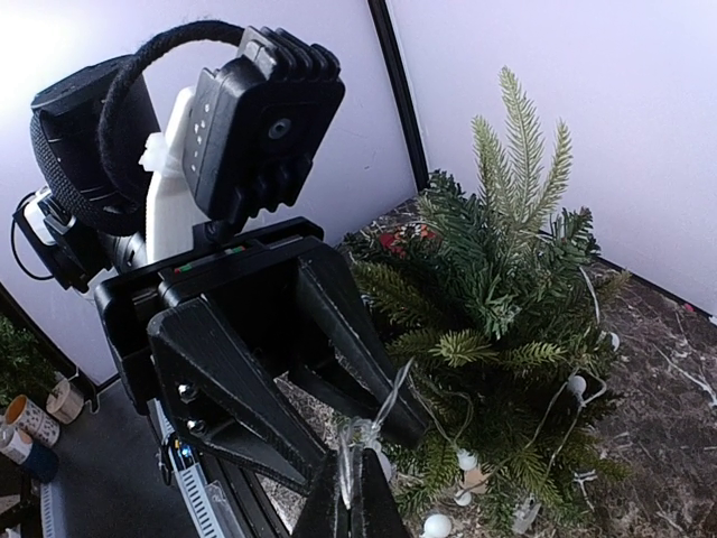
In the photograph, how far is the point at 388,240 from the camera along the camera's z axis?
0.842m

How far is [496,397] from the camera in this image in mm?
237

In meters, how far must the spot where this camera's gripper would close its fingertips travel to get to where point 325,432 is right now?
0.496

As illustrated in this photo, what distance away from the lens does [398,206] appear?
3.421 feet

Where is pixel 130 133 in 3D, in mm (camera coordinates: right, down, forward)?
(-94, -59, 141)

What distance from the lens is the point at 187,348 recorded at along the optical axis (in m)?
0.103

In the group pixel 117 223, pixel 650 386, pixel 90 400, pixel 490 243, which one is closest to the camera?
pixel 117 223

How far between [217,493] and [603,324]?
2.195 feet

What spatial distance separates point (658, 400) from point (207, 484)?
69.0 centimetres

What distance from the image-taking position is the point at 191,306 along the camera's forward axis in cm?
11.2

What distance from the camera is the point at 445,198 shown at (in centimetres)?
23.1

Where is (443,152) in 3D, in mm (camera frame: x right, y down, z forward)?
(238, -293, 916)

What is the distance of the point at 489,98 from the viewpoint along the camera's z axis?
0.689 m

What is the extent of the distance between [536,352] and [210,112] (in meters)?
0.172

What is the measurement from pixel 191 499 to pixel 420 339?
1.747 ft

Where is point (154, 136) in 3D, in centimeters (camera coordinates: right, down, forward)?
(-6.1, -4.2, 10.4)

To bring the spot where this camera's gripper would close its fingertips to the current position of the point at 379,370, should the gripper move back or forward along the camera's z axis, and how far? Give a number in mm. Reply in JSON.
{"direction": "forward", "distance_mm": 32}

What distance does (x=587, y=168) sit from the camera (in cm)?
58.5

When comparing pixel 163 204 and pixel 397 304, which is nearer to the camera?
pixel 163 204

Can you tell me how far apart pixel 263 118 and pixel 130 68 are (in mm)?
49

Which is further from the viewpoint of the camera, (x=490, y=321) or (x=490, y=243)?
(x=490, y=243)

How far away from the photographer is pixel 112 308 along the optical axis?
10.9cm

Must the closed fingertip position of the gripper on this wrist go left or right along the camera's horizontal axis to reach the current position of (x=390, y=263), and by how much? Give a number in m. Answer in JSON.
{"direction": "right", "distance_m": 0.025}

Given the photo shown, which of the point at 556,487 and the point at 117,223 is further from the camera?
the point at 556,487

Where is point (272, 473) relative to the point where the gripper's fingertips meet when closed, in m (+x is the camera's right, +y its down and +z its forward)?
(-0.026, 0.018, 0.024)

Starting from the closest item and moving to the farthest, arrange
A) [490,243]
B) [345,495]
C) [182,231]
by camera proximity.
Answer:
[345,495]
[182,231]
[490,243]

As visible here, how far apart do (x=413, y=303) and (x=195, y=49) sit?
68.1 centimetres
